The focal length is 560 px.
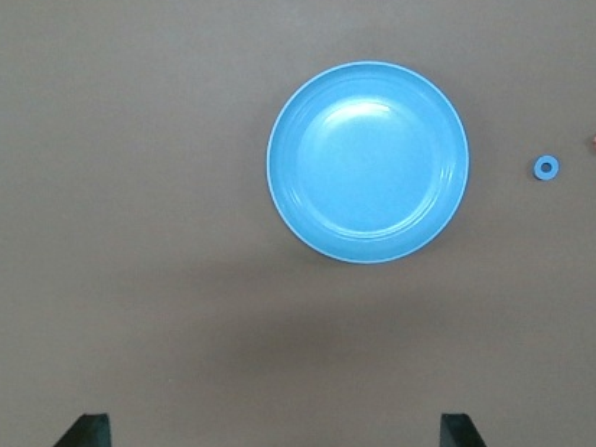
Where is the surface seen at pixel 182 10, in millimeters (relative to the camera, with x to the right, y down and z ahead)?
(-113, -209, 547)

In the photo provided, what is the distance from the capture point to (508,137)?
560 millimetres

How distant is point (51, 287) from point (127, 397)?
145mm

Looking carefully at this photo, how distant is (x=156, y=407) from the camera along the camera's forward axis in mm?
620

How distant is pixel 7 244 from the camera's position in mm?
593

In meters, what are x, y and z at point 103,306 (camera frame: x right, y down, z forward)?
(-0.207, 0.088, 0.602)

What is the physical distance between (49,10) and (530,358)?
2.008 feet

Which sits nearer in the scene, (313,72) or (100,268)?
(313,72)

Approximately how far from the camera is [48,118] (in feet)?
1.87

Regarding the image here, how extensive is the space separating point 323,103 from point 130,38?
0.20 meters

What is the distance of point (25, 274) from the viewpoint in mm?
598

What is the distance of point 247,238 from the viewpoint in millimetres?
585

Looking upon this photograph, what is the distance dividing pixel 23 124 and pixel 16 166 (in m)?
0.04

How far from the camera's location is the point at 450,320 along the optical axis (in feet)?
1.95

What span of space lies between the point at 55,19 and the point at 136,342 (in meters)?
0.34

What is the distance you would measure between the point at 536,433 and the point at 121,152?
54.0 cm

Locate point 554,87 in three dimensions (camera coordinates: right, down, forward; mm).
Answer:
(258, -137, 550)

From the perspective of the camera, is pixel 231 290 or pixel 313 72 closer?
pixel 313 72

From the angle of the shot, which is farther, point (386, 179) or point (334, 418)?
point (334, 418)

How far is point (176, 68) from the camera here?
55.7 centimetres

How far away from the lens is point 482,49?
0.55 m
